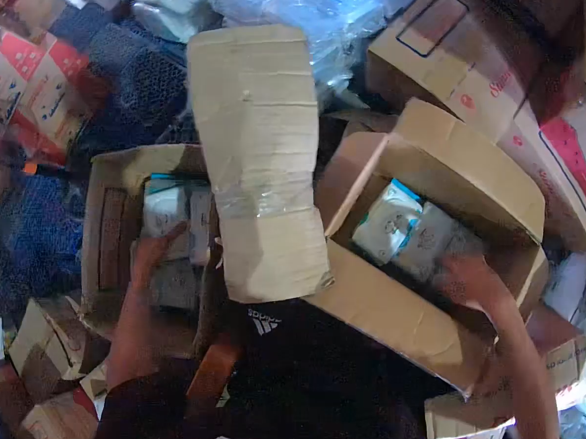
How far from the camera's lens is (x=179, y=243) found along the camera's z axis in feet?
1.913

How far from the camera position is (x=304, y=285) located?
0.393 meters

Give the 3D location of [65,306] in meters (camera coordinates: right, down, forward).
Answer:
(-0.781, 0.300, 0.797)

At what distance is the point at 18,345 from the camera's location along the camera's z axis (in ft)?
2.263

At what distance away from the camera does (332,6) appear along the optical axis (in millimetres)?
549

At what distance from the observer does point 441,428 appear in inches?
13.28

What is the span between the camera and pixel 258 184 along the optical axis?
0.363 meters

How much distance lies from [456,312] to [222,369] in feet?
1.224

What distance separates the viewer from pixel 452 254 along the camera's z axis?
1.890ft

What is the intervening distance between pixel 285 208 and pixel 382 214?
302 millimetres

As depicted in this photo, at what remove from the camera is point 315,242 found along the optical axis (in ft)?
1.336

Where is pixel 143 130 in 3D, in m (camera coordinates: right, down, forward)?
(-0.661, -0.410, 1.196)

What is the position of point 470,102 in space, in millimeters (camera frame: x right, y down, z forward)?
(398, -257, 544)

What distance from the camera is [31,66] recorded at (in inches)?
27.50
